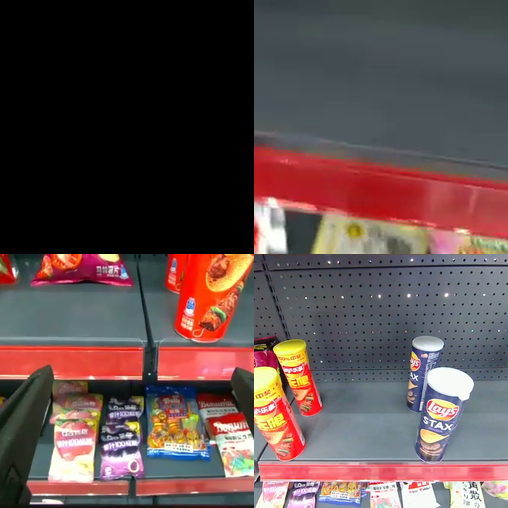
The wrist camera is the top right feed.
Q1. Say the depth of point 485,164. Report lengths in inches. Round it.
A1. 12 inches.

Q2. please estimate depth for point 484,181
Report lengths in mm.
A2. 310 millimeters.

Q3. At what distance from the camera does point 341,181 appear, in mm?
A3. 310 millimeters.

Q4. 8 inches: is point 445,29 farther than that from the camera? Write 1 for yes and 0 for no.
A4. 1

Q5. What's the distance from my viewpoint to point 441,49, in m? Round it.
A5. 0.38 meters.

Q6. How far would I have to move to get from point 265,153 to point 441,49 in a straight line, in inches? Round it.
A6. 6 inches.

